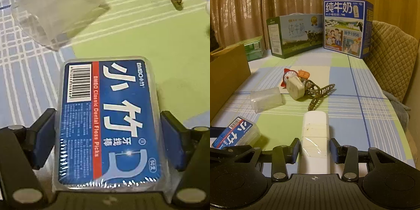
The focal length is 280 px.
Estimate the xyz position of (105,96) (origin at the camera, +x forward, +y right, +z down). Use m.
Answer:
(0.147, 0.000, -0.004)

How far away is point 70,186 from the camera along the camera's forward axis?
12.4cm

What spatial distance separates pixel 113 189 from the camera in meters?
0.122

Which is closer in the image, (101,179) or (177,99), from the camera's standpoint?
(101,179)

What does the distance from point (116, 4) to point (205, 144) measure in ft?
0.656

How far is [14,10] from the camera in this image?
24.5cm

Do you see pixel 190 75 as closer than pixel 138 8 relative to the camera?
Yes

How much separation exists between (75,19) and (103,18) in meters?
0.027

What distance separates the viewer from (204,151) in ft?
0.284

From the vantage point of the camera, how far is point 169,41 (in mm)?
232

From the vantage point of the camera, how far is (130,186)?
12.2 centimetres

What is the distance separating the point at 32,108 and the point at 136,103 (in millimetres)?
88

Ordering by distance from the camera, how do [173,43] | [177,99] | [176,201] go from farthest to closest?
1. [173,43]
2. [177,99]
3. [176,201]

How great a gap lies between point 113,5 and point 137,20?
1.23 inches

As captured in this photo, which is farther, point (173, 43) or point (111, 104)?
point (173, 43)

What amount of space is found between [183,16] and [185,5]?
0.019 m

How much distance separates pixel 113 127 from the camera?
13.8 centimetres

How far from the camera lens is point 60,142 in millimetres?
135

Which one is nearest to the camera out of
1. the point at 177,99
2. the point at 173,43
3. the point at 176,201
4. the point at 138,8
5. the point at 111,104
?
the point at 176,201

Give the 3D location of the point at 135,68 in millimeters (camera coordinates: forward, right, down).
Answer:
(156, 17, -20)

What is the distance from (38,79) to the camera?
0.213 metres

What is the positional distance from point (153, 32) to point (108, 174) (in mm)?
153

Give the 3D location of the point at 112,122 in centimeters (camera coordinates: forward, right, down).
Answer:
(13.9, 0.4, 0.9)
